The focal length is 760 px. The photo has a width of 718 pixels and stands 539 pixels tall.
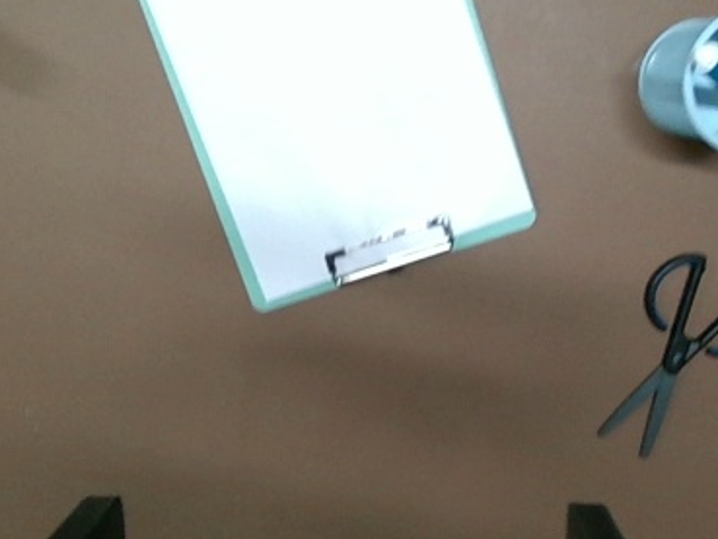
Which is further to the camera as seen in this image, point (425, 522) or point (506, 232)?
point (425, 522)

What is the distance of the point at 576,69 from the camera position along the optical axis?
0.52 metres

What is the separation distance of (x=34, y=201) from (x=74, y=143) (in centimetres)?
5.4

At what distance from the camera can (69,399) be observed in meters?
0.60

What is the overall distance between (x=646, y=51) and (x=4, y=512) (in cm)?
60.8

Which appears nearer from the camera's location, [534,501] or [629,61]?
[629,61]

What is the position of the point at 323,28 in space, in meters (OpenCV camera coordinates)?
(-0.024, -0.170, 0.528)

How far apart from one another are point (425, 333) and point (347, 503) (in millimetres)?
152

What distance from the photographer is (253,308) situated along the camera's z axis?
575mm

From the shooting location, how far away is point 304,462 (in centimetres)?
59.7

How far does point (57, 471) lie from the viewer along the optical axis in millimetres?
612

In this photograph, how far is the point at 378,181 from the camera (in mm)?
547

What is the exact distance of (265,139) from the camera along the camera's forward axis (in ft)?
1.79

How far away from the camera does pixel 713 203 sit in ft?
1.76

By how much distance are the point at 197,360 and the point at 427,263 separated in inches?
7.51

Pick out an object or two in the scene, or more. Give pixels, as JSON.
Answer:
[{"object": "blue marker", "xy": [711, 72]}]

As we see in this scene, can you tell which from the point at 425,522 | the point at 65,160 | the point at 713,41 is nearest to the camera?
the point at 713,41

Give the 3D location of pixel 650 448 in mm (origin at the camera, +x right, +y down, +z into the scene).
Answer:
(227, 139, 574)
